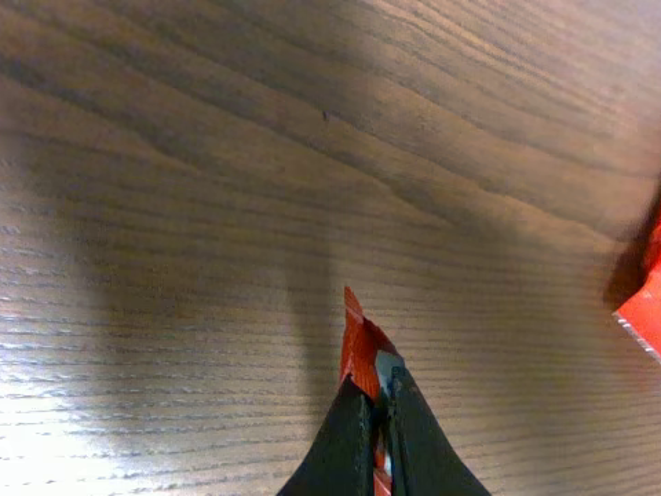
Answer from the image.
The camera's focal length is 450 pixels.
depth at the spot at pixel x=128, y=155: 13 centimetres
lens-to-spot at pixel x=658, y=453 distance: 24 centimetres
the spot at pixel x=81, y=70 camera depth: 13 centimetres
